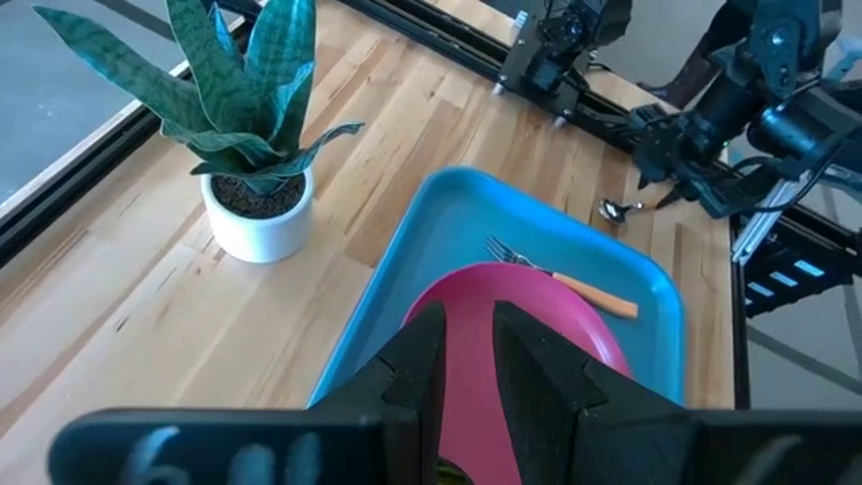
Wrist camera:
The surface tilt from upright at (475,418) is 87 deg.
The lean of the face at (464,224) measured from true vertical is 90 deg.
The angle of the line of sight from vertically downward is 34 deg.
